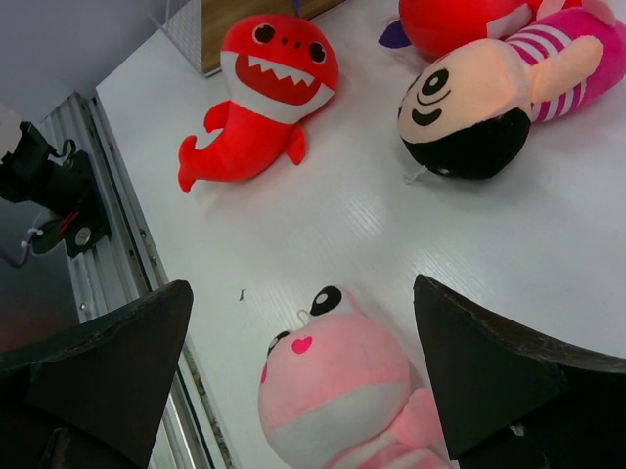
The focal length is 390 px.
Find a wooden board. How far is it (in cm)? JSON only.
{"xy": [220, 14], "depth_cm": 59.7}
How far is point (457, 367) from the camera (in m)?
0.10
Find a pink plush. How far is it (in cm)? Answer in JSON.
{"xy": [339, 407], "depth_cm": 23.3}
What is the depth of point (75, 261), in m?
0.52
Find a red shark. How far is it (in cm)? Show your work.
Location: (279, 61)
Opposite edges: (232, 182), (299, 17)
Apparent span = sqrt((299 - 232)^2 + (182 - 17)^2) = 178 px
Real span ≈ 18.3 cm
Distance from the camera = focal length * real span / apparent span = 390 * 18.3 / 178 = 40.1 cm
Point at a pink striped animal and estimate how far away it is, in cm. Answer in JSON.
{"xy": [468, 111], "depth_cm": 25.8}
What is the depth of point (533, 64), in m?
0.28
